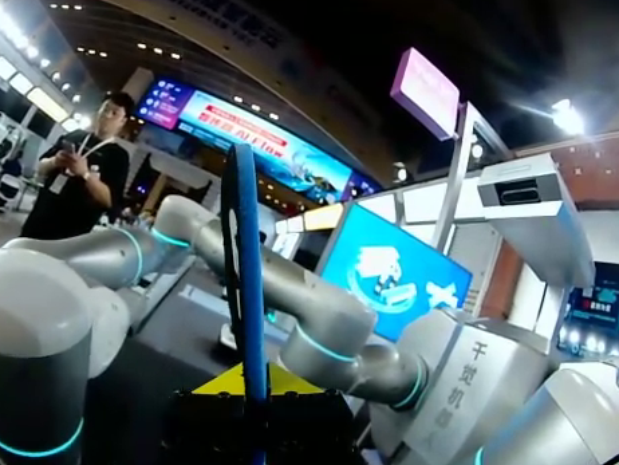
### I'd like the distance from the camera to the spot at pixel (349, 144). Answer in centimetres.
565 cm

### The spot at pixel (445, 243) nearer to the lens than the spot at pixel (374, 225)? (yes/no)
no

### Give the depth of the spot at pixel (205, 121) relative to the camera. Answer in centimetres.
639 cm

### When you look at this picture and think about how far things are from the camera, which would you say is nearer, the spot at pixel (429, 126) or the spot at pixel (168, 366)?
the spot at pixel (168, 366)

